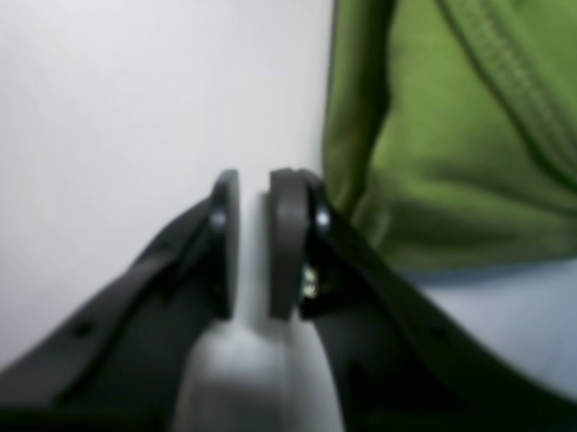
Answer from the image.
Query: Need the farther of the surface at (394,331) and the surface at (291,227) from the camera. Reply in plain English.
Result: The surface at (291,227) is farther.
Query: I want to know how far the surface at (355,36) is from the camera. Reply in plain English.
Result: 11.6 centimeters, roughly.
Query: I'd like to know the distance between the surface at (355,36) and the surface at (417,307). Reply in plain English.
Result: 8.8 centimeters
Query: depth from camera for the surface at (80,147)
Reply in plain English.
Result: 9.7 centimeters.
